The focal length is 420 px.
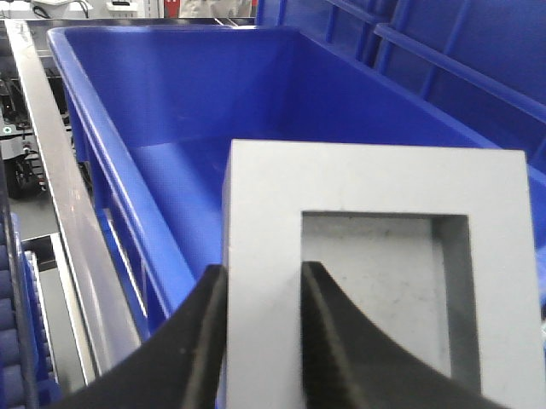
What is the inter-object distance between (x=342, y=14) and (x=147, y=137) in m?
0.468

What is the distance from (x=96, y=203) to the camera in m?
0.465

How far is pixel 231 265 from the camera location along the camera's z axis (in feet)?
0.366

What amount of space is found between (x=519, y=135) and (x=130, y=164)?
50.4 centimetres

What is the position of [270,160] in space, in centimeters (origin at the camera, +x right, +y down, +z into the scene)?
(0.2, -0.7, 11.8)

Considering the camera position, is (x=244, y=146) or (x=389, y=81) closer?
(x=244, y=146)

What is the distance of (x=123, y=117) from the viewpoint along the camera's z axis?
565mm

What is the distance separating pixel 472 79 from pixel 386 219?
21.22 inches

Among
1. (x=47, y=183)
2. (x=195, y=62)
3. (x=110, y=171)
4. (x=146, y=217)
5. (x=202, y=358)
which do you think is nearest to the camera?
(x=202, y=358)

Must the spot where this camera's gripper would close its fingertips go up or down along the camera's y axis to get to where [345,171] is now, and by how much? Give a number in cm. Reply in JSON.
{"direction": "up", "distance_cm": 3.4}

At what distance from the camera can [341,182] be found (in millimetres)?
119

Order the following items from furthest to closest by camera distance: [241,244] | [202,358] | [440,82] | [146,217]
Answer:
[440,82] → [146,217] → [241,244] → [202,358]

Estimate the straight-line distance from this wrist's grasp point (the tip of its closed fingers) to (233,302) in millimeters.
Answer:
14

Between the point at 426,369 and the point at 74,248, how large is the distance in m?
0.306

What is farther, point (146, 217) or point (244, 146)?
point (146, 217)

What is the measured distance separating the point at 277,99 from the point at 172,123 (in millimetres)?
176

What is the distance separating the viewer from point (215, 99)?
2.037 feet

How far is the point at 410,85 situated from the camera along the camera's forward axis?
2.259ft

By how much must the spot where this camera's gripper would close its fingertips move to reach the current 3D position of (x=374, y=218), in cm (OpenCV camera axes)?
(3.5, -2.0, 1.2)

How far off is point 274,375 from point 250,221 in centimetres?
4.0

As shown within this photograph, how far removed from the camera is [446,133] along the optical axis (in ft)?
1.451

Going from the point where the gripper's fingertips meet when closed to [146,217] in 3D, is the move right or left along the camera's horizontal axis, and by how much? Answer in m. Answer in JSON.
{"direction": "left", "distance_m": 0.070}

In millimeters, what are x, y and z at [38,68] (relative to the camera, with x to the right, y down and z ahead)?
(-289, -153, 547)

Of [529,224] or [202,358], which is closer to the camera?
[202,358]

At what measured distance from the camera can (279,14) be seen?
3.305 feet

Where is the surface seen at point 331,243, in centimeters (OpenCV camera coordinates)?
(2.1, 1.8, 12.9)

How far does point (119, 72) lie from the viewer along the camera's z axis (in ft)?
1.733
